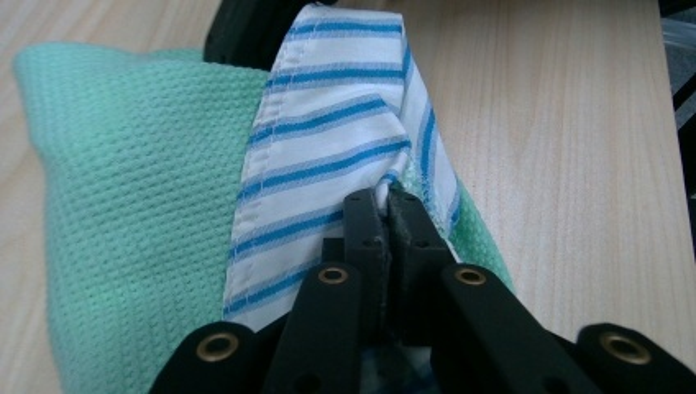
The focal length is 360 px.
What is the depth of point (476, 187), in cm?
13.6
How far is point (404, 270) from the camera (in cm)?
7.7
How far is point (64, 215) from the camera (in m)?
0.10
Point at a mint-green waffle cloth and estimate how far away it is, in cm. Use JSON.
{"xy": [141, 119], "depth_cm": 10.7}
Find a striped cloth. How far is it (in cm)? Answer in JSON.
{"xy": [343, 138], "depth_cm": 9.6}
